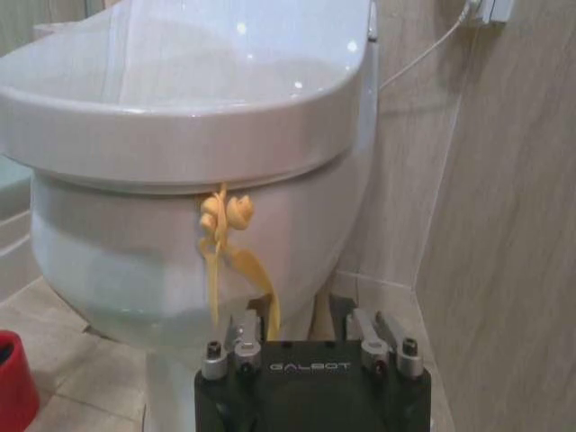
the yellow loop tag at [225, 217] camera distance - 188 mm
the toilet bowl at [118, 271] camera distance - 193 mm
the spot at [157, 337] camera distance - 214 mm
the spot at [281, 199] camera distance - 229 mm
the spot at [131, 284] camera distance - 195 mm
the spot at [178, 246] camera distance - 193 mm
